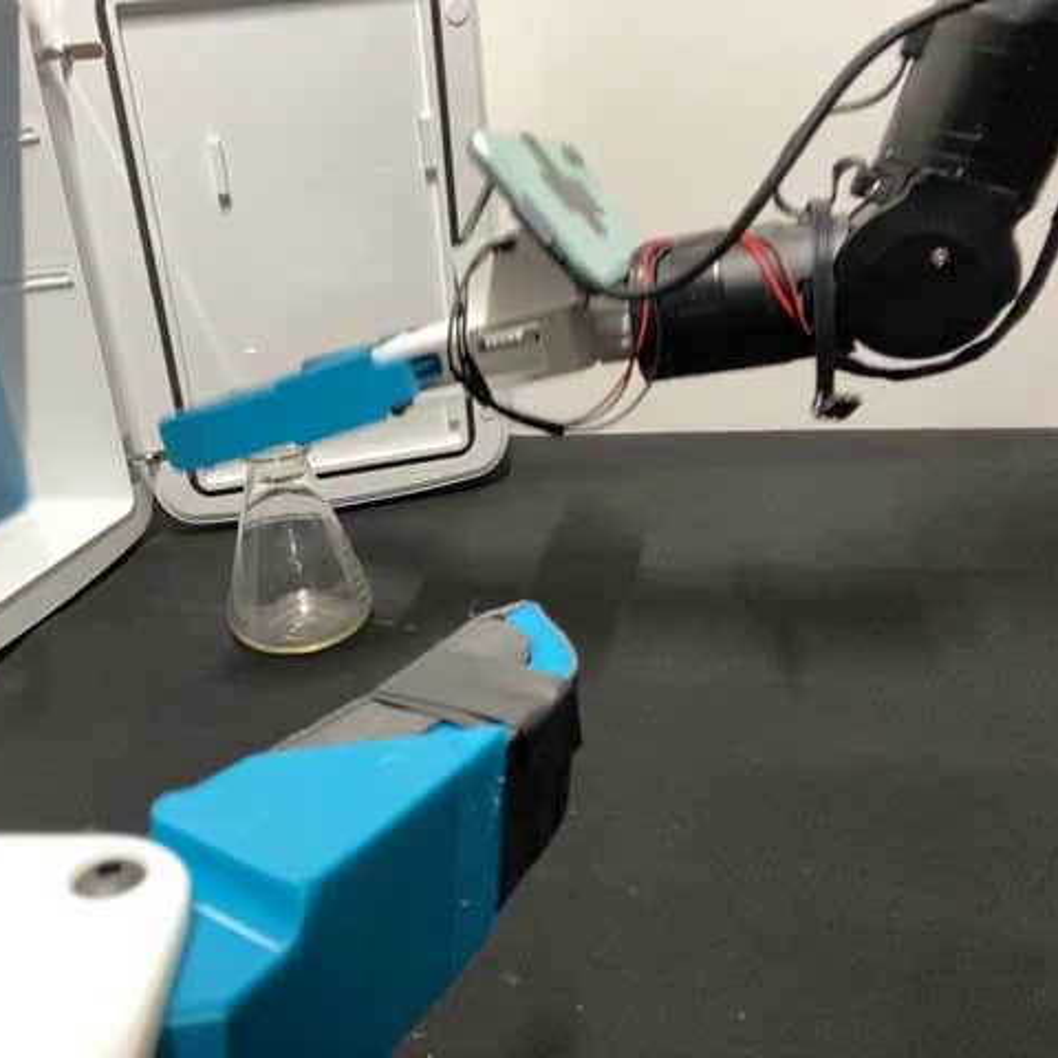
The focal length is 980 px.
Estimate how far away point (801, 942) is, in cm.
30.7
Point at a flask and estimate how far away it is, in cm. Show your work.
Pixel: (294, 569)
Endpoints: (234, 553), (355, 553)
Apparent size = 355 − 234 = 121 px
Physical size ≈ 6.6 cm
Distance = focal length × physical size / apparent size = 980 × 6.6 / 121 = 53.5 cm
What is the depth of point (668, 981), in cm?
29.8
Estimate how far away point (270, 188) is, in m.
0.67
